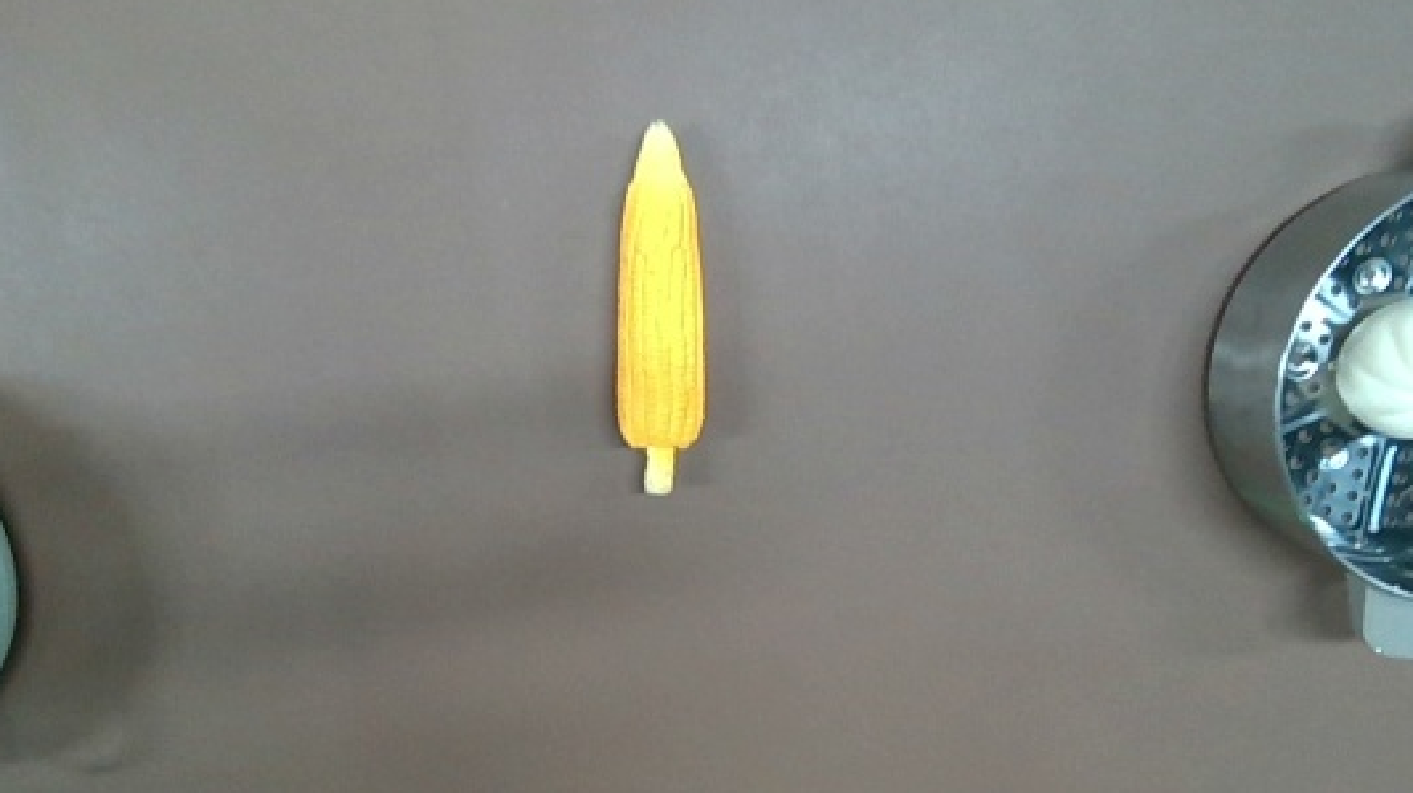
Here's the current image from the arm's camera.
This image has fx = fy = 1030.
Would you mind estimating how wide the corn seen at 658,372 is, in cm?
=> That'd be about 4.5 centimetres.
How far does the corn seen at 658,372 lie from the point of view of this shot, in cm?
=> The corn seen at 658,372 sits about 56.6 centimetres away.
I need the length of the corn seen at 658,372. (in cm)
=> Probably 20.9 centimetres.
